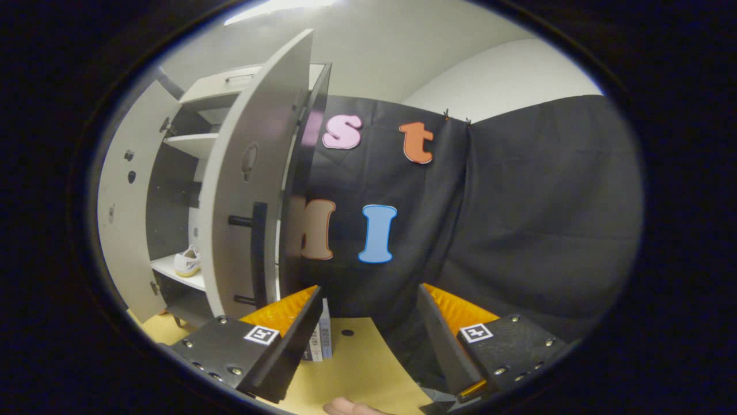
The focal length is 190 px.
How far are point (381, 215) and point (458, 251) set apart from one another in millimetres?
455

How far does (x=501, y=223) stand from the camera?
658 mm

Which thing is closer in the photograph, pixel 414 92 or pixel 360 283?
pixel 360 283

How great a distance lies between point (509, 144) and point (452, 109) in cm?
72.0

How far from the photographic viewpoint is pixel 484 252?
2.324ft

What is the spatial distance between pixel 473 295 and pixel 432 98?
6.057 feet

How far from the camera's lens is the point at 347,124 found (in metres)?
0.866

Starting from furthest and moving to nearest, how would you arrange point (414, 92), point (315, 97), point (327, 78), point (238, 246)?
point (414, 92)
point (327, 78)
point (315, 97)
point (238, 246)

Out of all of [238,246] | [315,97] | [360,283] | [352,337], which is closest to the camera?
[238,246]

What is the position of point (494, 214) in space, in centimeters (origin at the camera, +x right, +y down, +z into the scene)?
(56.9, 1.7, 70.1)

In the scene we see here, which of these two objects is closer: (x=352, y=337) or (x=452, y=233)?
(x=352, y=337)

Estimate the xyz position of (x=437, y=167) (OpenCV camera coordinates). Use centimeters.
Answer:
(36.2, -26.1, 90.2)

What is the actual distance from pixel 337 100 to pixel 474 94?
3.114 ft

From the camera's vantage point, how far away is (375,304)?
0.872 m

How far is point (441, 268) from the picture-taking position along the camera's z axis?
93.3 centimetres

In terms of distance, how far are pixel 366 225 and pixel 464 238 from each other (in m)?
0.504

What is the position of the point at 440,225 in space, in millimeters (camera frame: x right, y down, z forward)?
(361, 79, 890)

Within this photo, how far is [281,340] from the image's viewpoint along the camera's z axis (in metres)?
0.063

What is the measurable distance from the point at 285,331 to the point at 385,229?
0.815m

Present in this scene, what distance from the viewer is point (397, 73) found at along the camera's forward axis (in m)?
1.447

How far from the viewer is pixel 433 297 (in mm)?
118

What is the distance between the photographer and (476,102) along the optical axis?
89.0 cm
